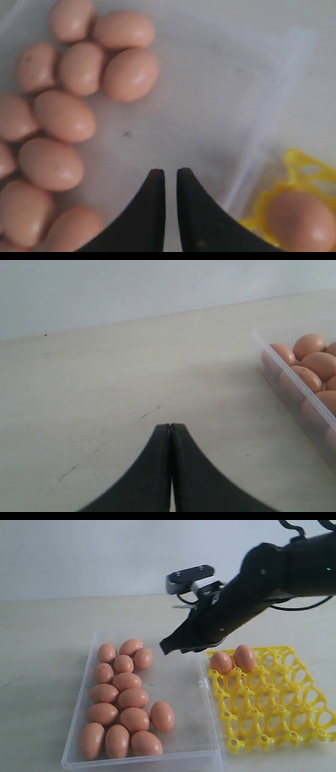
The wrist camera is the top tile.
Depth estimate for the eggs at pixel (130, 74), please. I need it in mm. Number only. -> 217
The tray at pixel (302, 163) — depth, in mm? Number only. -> 216
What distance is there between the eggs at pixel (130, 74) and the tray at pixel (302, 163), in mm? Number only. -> 161
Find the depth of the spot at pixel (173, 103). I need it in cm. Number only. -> 25.5
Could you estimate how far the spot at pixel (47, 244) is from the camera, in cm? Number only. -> 19.6
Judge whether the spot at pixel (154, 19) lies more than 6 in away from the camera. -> yes
